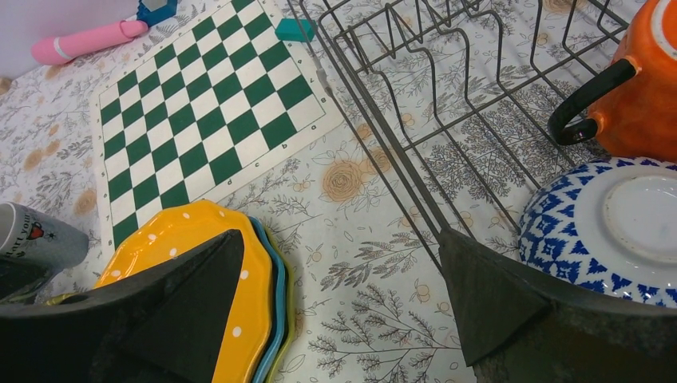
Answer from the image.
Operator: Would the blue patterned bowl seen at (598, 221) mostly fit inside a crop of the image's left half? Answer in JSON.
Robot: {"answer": "no"}
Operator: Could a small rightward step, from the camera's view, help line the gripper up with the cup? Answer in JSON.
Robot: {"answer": "no"}
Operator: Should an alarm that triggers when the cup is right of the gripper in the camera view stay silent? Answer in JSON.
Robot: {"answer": "yes"}
